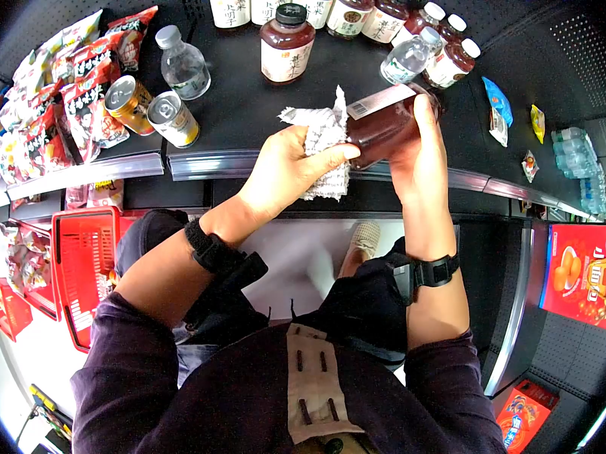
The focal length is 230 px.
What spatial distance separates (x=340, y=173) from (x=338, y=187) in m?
0.015

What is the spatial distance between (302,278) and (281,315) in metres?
0.146

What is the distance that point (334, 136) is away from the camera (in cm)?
21.8

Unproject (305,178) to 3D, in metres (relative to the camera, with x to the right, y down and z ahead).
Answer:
(0.003, -0.048, 0.232)

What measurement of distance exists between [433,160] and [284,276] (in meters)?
0.615

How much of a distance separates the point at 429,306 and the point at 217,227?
278 millimetres

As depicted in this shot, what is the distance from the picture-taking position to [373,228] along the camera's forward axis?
2.595 feet

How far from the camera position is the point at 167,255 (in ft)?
0.744

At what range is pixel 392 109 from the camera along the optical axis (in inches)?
8.30

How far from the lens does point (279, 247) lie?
2.420 ft

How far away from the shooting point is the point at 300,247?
29.75 inches

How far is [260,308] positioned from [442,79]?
82.8cm

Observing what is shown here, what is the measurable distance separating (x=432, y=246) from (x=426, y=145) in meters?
0.119

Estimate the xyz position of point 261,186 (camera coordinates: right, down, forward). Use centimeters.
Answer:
(-4.3, -4.2, 23.9)

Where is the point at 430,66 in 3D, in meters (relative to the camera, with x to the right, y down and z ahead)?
(0.272, -0.347, 0.358)

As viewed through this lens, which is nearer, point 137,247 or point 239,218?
point 239,218

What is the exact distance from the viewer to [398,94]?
21.1 centimetres

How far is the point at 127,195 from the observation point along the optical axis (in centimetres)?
64.4

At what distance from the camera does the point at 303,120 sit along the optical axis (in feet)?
0.732
